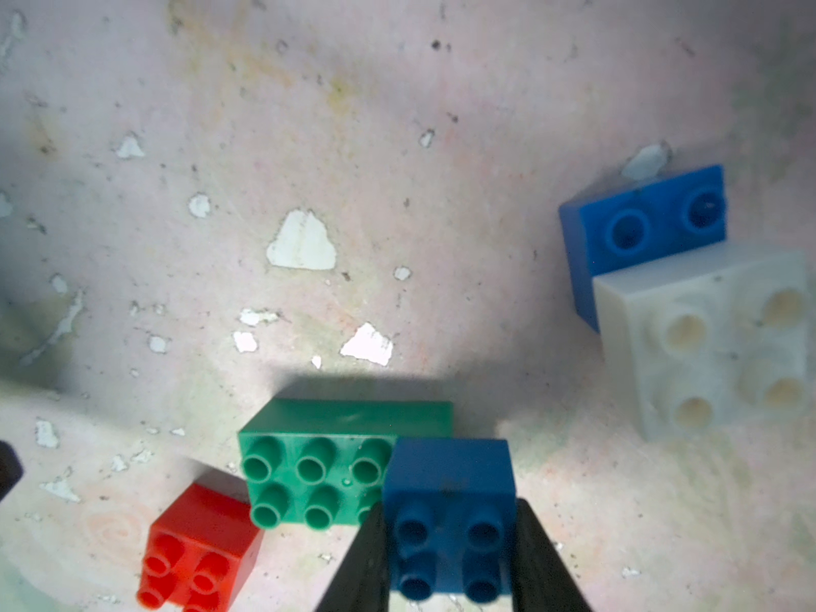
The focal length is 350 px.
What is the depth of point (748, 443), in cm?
11.5
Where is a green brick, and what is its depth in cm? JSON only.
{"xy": [316, 447], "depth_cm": 10.2}
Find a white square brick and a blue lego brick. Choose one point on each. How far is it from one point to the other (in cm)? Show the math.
White square brick: at (700, 315), depth ≈ 6.3 cm
Blue lego brick: at (449, 485), depth ≈ 8.3 cm
Difference in the image plane ≈ 6.0 cm
Depth difference = 8.3 - 6.3 = 2.0 cm
Distance = √(difference in the image plane² + depth difference²) = √(6.0² + 2.0²) = 6.3 cm
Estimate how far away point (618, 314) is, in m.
0.069
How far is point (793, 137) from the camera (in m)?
0.091
